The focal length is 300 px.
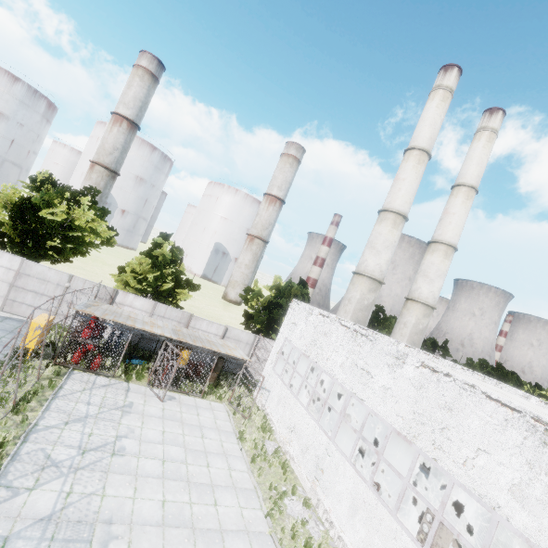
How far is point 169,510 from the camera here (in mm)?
10256

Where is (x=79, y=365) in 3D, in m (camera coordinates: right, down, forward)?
(-10.81, 5.11, 16.54)

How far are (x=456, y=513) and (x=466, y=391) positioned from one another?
8388mm

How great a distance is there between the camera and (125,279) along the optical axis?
23.5 meters

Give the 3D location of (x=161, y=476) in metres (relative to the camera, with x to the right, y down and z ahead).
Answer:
(-4.33, 7.82, 11.57)

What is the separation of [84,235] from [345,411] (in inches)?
915

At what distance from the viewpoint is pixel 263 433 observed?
17.8 meters

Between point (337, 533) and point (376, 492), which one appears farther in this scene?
point (337, 533)

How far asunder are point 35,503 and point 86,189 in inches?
934

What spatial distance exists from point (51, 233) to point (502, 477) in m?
28.5

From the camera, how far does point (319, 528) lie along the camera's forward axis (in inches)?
483

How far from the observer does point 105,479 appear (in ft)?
34.1

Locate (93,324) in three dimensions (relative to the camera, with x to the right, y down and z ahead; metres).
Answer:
(-11.00, 3.11, 18.10)

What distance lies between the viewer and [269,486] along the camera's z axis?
13.4 m

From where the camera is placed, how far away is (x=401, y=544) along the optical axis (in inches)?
381

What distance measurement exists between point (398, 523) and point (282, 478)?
5.94 m

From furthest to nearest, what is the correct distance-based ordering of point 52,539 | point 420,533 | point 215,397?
point 215,397 → point 420,533 → point 52,539

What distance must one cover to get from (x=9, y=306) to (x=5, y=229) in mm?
5229

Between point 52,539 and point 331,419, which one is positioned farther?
point 331,419

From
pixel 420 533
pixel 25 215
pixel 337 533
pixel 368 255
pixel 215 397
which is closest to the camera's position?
pixel 420 533

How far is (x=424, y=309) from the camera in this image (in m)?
28.3

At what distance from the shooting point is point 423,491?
14.5 m

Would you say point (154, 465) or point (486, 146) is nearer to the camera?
point (154, 465)
